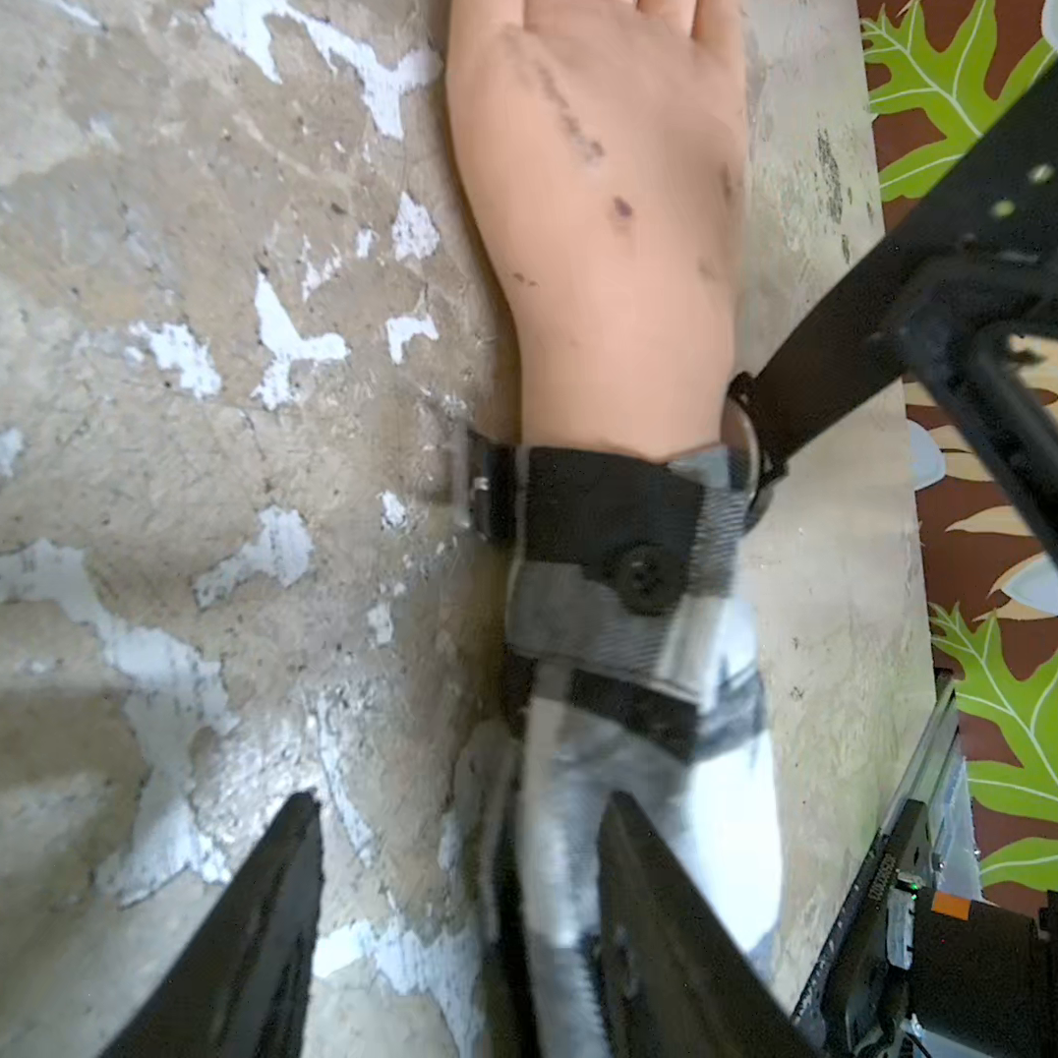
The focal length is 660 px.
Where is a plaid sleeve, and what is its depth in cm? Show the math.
Location: (635, 682)
Edges: (519, 756), (766, 732)
Apparent size = √((766 − 519)² + (756 − 732)²) = 248 px
Real size ≈ 5.4 cm
Depth = focal length × real size / apparent size = 660 × 5.4 / 248 = 14.4 cm
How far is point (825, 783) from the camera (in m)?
0.33
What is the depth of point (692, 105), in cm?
17.0
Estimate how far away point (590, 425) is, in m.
0.15
